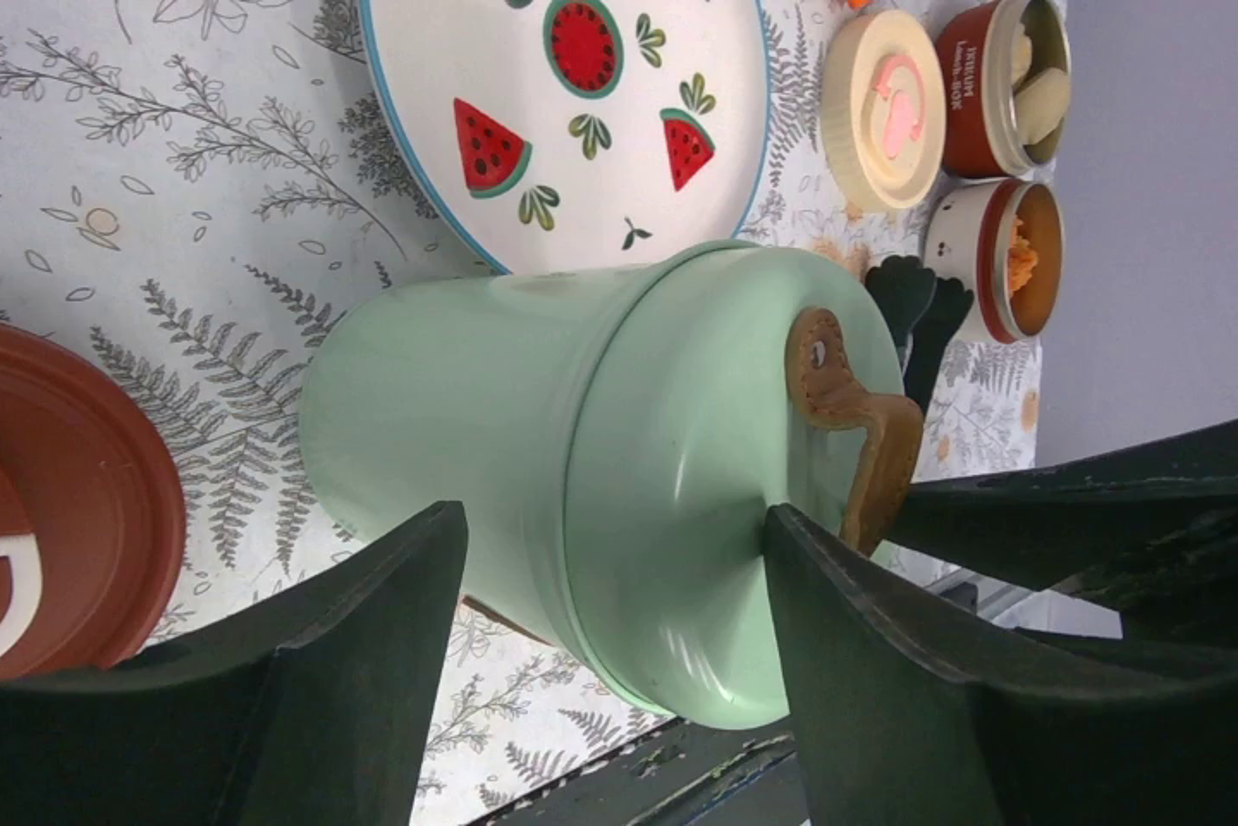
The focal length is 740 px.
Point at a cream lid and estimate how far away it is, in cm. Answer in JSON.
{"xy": [881, 110], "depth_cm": 43.4}
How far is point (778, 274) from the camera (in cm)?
14.6
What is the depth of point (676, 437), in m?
0.13
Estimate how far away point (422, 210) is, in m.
0.27
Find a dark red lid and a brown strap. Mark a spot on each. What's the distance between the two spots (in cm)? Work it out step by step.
Dark red lid: at (0, 396), depth: about 18.4 cm
Brown strap: at (836, 405), depth: about 14.5 cm
Difference across the image: about 19.8 cm
Depth difference = 18.4 - 14.5 = 3.9 cm
Total distance = sqrt(difference across the image^2 + depth difference^2) = sqrt(19.8^2 + 3.9^2) = 20.2 cm
